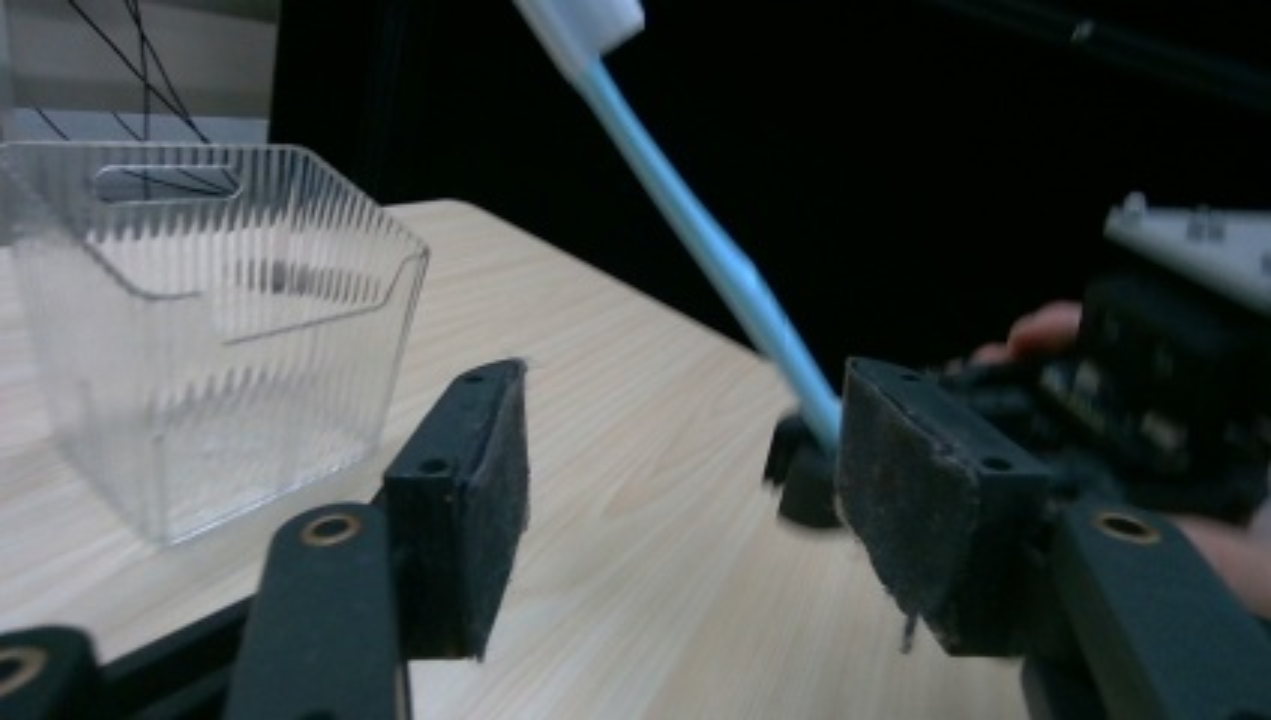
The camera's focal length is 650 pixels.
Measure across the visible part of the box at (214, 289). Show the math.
Actual size ≈ 15.1 cm
Opposite edges: (214, 145), (214, 532)
Apparent size = 532 − 145 = 387 px
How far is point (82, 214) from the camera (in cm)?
22.9
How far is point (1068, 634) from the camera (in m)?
0.06
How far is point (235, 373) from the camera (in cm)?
21.2
